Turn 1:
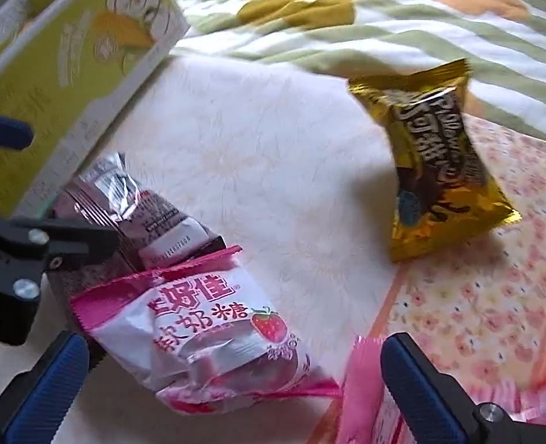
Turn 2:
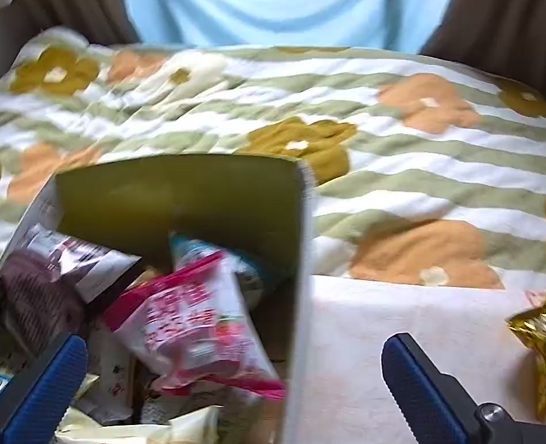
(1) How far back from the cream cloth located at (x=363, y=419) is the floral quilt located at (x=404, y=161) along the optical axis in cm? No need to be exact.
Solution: Around 45 cm.
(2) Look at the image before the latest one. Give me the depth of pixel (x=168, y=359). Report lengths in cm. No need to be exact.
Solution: Around 14 cm.
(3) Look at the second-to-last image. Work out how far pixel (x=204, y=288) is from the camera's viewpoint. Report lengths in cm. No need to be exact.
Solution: Around 16 cm.
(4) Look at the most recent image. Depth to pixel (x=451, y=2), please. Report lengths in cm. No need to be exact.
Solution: Around 89 cm.
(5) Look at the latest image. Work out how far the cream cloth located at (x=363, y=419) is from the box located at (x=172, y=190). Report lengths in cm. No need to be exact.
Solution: Around 27 cm.
